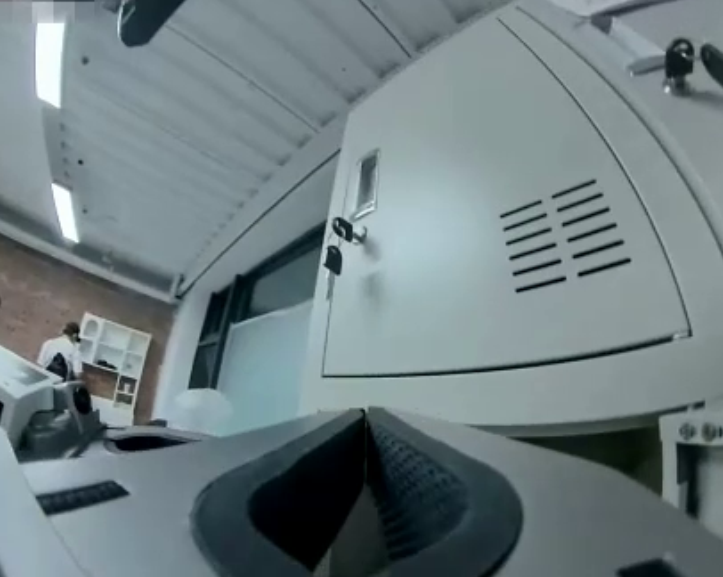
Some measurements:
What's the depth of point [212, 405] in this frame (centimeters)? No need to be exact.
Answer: 111 centimeters
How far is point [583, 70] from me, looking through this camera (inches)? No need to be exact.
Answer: 5 inches
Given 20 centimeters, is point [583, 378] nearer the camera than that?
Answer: Yes
